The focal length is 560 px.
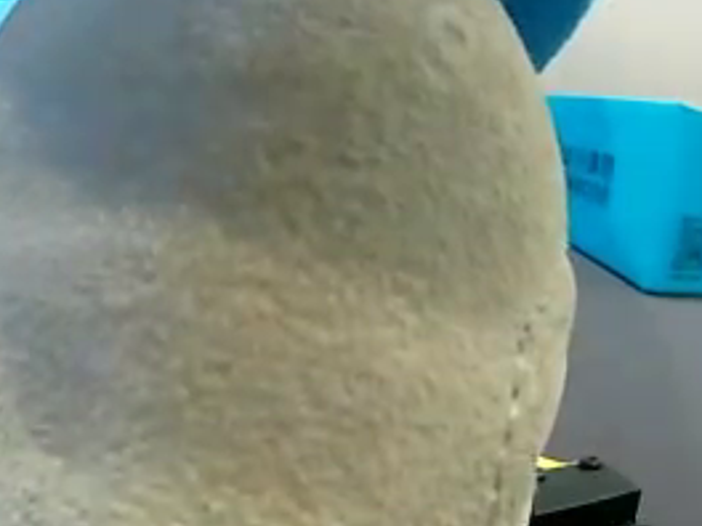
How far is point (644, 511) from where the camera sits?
0.154m

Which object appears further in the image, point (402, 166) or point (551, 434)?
point (551, 434)

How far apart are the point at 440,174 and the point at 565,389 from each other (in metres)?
0.213

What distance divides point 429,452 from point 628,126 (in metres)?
0.448

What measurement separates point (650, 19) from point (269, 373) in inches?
84.53

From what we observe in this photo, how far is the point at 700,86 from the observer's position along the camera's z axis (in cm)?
168.6

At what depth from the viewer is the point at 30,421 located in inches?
1.71

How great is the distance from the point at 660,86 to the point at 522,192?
2.101m

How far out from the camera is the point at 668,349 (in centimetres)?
28.7

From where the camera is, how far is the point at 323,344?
47 millimetres

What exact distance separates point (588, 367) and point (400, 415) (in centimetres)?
24.3

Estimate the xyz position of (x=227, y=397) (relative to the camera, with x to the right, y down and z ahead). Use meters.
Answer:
(-0.010, 0.011, 0.044)

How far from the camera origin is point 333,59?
0.164 ft

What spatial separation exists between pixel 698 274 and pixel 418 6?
0.434m

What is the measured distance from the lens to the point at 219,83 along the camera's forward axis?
0.048 metres

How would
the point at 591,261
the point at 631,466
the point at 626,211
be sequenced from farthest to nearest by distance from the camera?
the point at 591,261 → the point at 626,211 → the point at 631,466

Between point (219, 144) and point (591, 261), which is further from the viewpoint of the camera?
point (591, 261)

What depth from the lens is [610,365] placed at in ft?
0.867

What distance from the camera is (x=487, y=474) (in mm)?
53

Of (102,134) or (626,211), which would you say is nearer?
(102,134)

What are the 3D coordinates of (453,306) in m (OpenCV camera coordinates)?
(0.010, 0.004, 0.053)

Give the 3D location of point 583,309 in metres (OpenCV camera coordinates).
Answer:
(0.152, 0.031, 0.341)

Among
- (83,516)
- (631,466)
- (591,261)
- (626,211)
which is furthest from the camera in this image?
(591,261)
